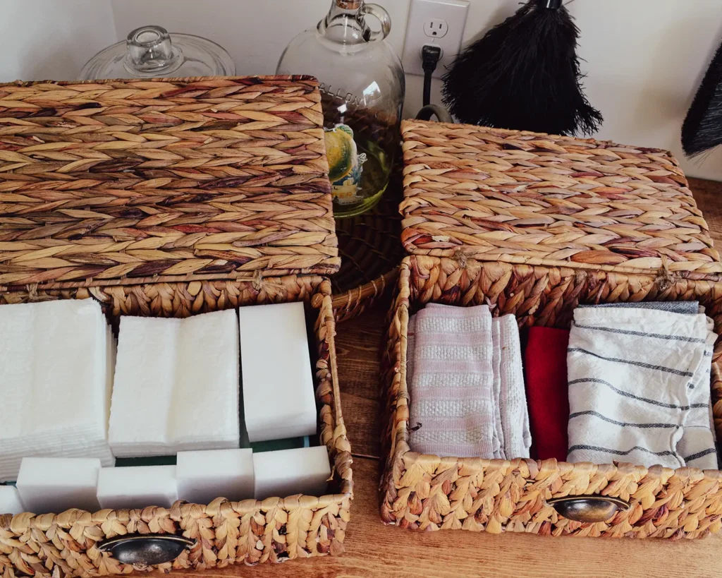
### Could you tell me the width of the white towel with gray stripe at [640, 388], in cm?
13.3 centimeters

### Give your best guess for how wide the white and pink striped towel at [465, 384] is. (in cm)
10.2 centimeters

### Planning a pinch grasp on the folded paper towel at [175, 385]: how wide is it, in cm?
11.4 centimeters

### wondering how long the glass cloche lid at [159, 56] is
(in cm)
15.3 centimeters

